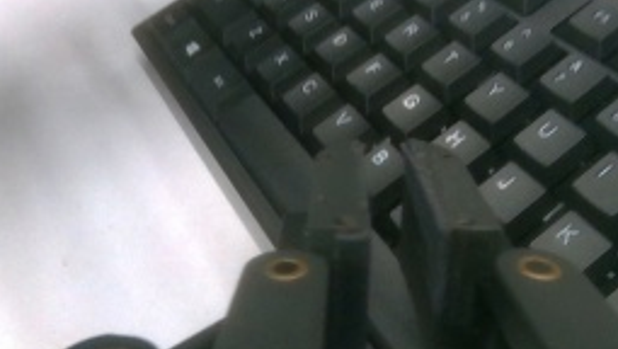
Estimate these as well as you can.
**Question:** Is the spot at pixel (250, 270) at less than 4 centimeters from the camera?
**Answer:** No.

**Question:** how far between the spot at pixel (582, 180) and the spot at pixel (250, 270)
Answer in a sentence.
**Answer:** The vector from the spot at pixel (582, 180) to the spot at pixel (250, 270) has a length of 93 millimeters.

